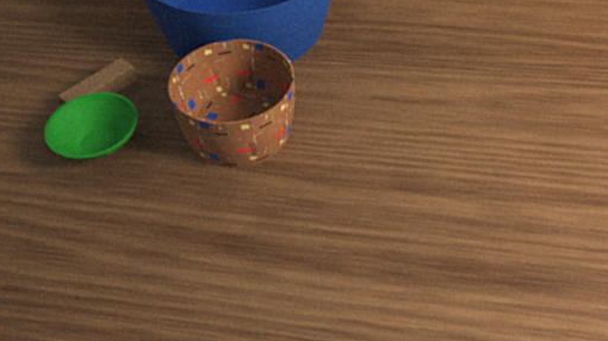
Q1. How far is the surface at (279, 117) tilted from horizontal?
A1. 87°

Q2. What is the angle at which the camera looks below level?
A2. 49°

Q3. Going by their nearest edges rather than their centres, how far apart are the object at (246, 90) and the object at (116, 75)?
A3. 3.7 inches

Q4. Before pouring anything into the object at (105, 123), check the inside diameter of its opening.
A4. 3.5 inches

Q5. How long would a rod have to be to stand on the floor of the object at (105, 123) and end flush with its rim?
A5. 1.1 inches

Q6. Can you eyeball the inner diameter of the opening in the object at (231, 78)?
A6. 4.9 inches

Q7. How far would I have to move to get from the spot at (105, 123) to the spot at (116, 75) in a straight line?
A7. 2.6 inches

